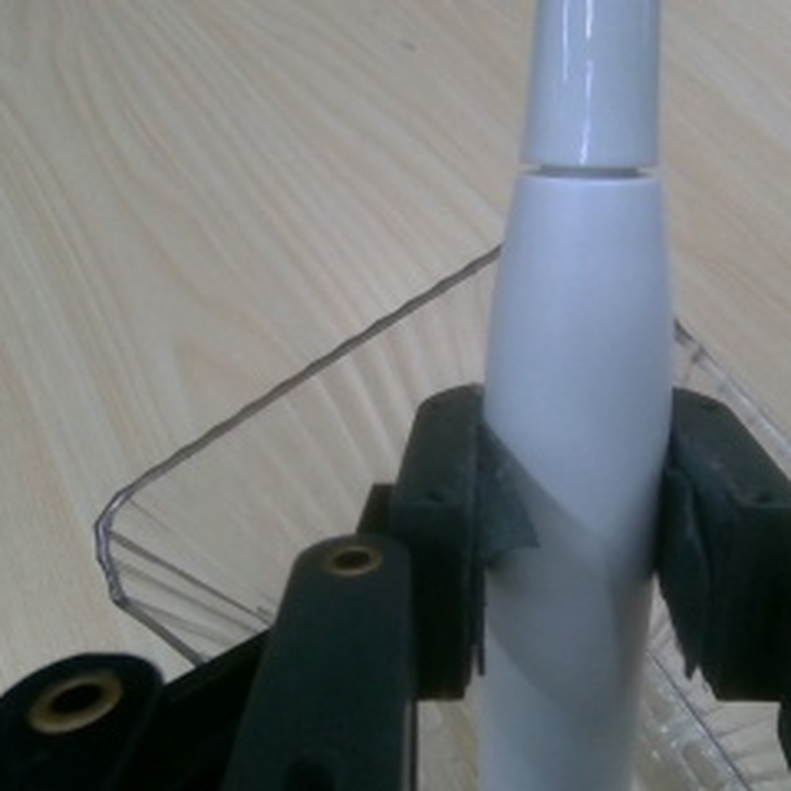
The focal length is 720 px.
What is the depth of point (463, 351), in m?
0.243
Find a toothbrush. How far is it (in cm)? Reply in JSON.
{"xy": [575, 403], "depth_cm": 8.4}
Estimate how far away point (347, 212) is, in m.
0.281
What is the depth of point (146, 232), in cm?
28.0
